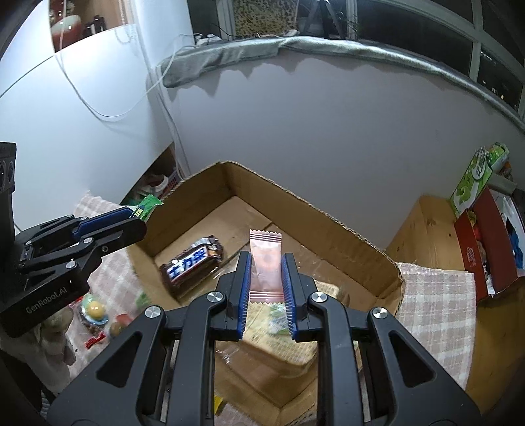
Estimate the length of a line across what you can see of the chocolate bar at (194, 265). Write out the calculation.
Actual span: about 3.9 cm
Opposite edges: (183, 250), (203, 279)
Apparent span = sqrt((203 - 183)^2 + (279 - 250)^2) = 35 px
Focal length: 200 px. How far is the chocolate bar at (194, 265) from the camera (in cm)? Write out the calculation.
Distance from the camera = focal length * actual span / apparent span = 200 * 3.9 / 35 = 22.3 cm
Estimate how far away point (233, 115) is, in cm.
57.6
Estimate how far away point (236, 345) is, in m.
0.164
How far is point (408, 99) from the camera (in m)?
0.369
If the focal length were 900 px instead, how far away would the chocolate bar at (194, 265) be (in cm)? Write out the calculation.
Distance from the camera = focal length * actual span / apparent span = 900 * 3.9 / 35 = 100.3 cm
